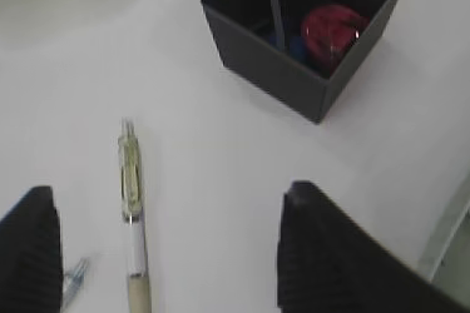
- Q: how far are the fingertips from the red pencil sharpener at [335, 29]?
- approx. 26.9cm
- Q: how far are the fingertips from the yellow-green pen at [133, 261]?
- approx. 26.1cm
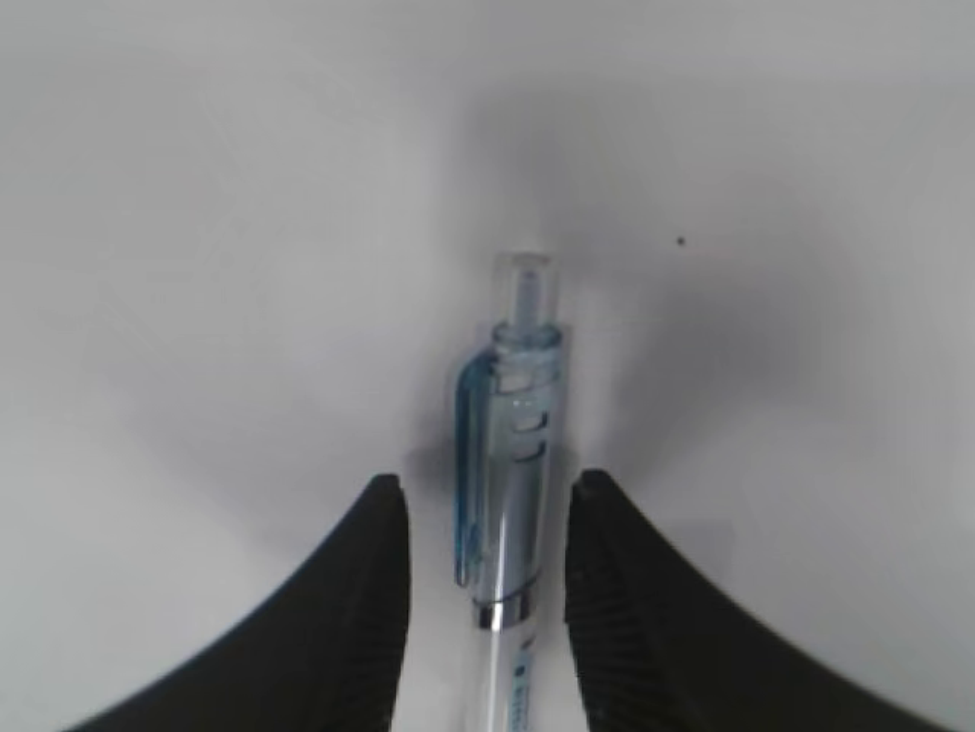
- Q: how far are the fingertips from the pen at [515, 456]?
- approx. 0.9cm
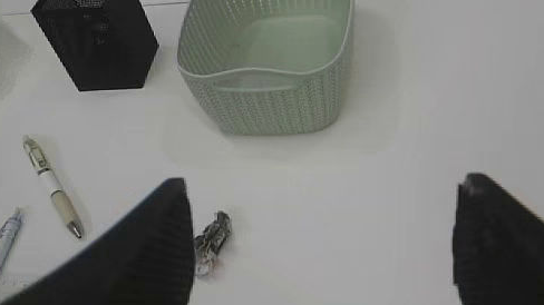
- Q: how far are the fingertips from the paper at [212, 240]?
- approx. 33.5cm
